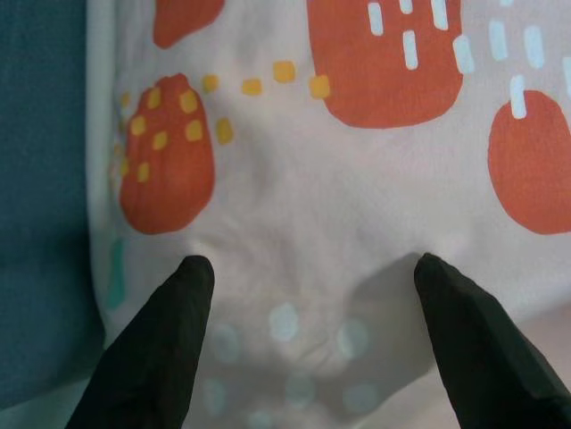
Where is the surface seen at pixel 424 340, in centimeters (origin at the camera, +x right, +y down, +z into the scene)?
(3.9, 3.7, 10.5)

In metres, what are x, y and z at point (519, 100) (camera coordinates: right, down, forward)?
(0.069, -0.033, 0.108)

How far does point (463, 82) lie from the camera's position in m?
0.109

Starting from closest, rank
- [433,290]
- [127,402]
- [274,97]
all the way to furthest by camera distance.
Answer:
[127,402] < [433,290] < [274,97]

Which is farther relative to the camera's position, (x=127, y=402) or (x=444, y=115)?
(x=444, y=115)

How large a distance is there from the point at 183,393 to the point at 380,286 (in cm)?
6.0

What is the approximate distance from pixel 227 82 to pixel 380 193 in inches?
2.50

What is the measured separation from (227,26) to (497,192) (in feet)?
0.343

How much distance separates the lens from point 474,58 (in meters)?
0.109

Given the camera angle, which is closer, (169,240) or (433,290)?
(433,290)

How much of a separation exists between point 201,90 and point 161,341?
0.299 feet

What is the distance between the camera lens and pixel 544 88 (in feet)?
0.352

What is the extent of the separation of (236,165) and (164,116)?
0.146ft

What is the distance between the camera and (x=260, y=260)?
0.116 metres

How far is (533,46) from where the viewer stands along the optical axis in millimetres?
108

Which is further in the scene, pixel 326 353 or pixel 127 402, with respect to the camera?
pixel 326 353

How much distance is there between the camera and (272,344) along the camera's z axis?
0.369 ft

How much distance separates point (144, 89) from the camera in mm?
161

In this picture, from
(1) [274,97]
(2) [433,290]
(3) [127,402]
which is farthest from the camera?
(1) [274,97]

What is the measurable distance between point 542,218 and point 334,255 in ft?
0.204

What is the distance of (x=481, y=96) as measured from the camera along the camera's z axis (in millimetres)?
108

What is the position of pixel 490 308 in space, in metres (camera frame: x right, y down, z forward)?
(0.044, 0.021, 0.078)

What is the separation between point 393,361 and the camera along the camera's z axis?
10.7cm
